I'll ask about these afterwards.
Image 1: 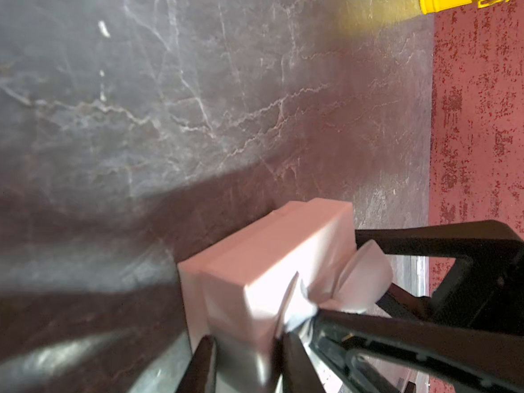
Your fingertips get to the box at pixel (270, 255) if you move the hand 0.3 inches right, 0.9 inches up and 0.6 inches forward.
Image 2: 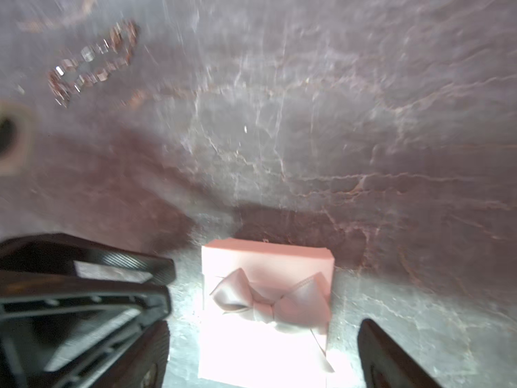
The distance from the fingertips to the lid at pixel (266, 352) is 1.6 inches.
